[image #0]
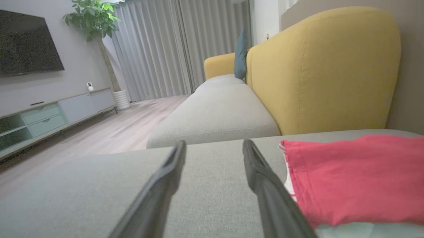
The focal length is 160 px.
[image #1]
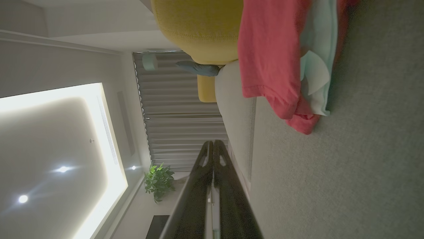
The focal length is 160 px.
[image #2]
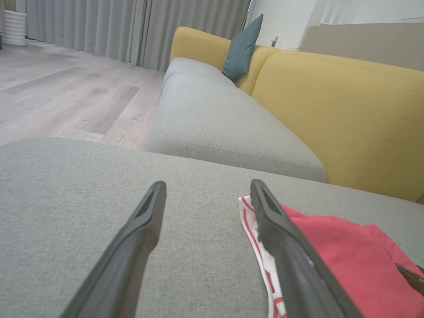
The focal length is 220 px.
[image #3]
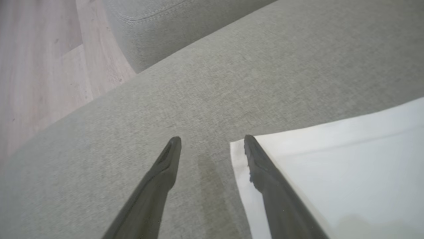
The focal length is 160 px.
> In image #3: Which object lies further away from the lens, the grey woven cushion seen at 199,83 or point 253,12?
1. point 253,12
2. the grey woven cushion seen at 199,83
1. point 253,12
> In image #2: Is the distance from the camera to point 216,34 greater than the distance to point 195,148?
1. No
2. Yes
2. Yes
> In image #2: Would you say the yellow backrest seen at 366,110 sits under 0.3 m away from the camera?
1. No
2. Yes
1. No
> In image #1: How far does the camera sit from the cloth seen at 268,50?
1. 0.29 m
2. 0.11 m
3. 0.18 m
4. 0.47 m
3. 0.18 m
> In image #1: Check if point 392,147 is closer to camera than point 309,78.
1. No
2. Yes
2. Yes
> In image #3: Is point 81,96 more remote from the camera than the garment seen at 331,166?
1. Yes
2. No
1. Yes
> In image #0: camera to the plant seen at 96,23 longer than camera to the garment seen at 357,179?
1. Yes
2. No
1. Yes
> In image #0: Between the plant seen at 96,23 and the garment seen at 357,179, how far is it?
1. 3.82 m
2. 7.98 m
1. 3.82 m
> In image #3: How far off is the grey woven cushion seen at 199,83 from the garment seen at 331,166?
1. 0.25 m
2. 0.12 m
2. 0.12 m
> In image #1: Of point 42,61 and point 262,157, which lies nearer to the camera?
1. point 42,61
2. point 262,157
2. point 262,157
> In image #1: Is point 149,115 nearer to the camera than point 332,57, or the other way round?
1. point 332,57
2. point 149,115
1. point 332,57
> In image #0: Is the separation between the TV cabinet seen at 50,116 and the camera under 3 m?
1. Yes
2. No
1. Yes
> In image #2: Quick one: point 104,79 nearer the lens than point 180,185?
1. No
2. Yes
1. No
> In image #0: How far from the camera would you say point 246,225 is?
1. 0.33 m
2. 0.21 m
2. 0.21 m
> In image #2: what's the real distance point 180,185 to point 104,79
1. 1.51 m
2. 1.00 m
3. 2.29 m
3. 2.29 m
